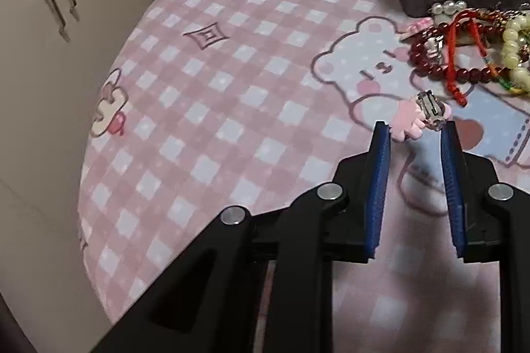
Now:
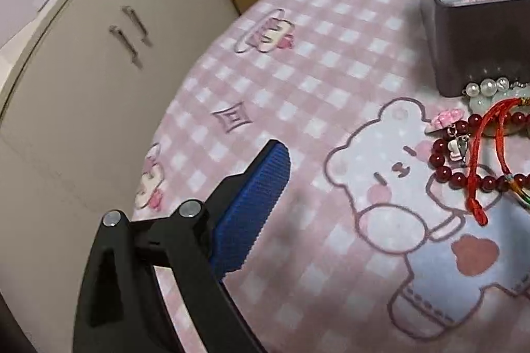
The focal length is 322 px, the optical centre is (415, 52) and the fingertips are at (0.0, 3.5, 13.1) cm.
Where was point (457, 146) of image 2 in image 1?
[434, 43]
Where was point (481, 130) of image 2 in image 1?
[453, 32]
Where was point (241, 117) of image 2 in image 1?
[217, 34]
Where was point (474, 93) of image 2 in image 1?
[439, 10]
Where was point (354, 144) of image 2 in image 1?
[337, 50]
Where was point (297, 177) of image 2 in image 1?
[285, 78]
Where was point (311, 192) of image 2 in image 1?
[302, 90]
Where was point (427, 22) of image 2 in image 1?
out of view
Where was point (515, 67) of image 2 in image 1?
out of view
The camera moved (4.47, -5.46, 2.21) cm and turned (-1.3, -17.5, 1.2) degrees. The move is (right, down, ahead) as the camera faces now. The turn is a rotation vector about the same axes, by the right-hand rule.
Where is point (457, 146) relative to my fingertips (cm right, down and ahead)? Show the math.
Match in image 1: (434, 43)
Lens distortion: small
Corrected for the turn = (434, 43) rotated by (1.3, 17.5, -1.2) degrees = (538, 33)
Parallax in y = 33 − 146 = -113 px
Pixels from centre = 33 − 52 = -19 px
Depth = (focal length × move down − pixels from centre × move ahead) / parallax = (322 × (-5.46) − (-19) × 2.21) / (-113) = (-1758.12 − (-41.99)) / (-113) = -1716.13 / (-113) = 15.2 cm
Right of the camera ≈ 2.1 cm
Down from the camera ≈ 4.6 cm
Offset = (right, down, depth) − fingertips = (2.1, 4.6, 15.2) − (0.0, 3.5, 13.1) = (2.1, 1.1, 2.1) cm
Between the fingers? no
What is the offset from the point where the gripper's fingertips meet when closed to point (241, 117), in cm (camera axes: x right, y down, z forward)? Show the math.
Match in image 1: (217, 34)
Lens distortion: noticeable, but triangulation still works here
Corrected for the turn = (217, 34) rotated by (1.3, 17.5, -1.2) degrees = (334, 32)
Parallax in x = 334 − 241 = 93 px
Pixels from centre = 334 − 415 = -81 px
Depth = (focal length × move right − pixels from centre × move ahead) / parallax = (322 × 4.47 − (-81) × 2.21) / 93 = (1439.34 − (-179.01)) / 93 = 1618.35 / 93 = 17.4 cm
Right of the camera ≈ -10.7 cm
Down from the camera ≈ 4.0 cm
Offset = (right, down, depth) − fingertips = (-10.7, 4.0, 17.4) − (0.0, 3.5, 13.1) = (-10.7, 0.5, 4.3) cm
Between the fingers? no
